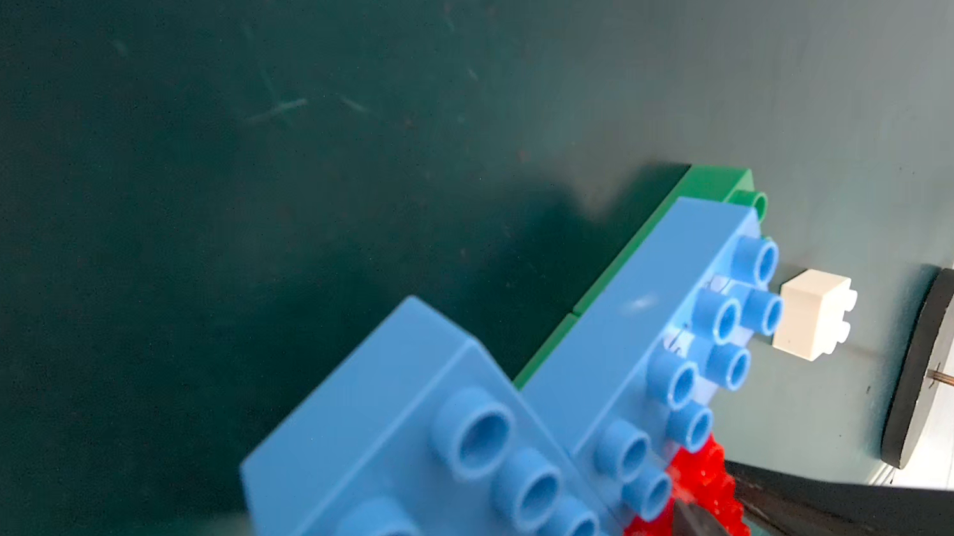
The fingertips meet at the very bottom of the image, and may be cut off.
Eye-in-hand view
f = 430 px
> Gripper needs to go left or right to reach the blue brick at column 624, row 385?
right
